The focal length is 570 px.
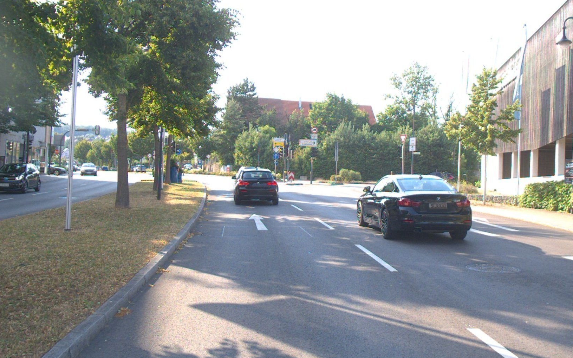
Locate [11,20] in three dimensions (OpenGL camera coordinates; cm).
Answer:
(-339, 186, -697)

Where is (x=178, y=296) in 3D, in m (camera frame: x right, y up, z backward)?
(-1.28, -1.32, -6.72)

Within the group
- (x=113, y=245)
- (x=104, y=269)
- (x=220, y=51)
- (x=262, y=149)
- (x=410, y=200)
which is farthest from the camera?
(x=262, y=149)

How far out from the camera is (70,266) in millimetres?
7847

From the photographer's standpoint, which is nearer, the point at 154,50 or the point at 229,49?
the point at 229,49

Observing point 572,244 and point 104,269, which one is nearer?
point 104,269

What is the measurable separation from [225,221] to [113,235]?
5.02m

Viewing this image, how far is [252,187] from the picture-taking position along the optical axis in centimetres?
2234

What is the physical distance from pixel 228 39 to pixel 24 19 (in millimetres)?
8740

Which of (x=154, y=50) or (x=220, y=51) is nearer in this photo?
(x=220, y=51)

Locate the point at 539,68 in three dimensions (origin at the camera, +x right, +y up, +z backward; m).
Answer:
(13.19, 5.50, -29.43)

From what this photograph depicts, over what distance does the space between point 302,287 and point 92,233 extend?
19.1 ft

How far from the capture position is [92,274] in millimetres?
7225

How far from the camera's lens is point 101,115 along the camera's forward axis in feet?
97.2

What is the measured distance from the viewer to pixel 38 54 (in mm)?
6834

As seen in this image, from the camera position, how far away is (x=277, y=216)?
1798cm

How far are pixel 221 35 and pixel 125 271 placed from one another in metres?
9.33

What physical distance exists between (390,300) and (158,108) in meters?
16.5

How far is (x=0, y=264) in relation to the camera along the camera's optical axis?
25.5 feet

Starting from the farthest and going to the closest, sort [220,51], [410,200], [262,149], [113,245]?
1. [262,149]
2. [220,51]
3. [410,200]
4. [113,245]

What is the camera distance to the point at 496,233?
13745 mm

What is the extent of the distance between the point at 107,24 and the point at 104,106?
23.8 metres

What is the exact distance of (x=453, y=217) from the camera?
11.5 m
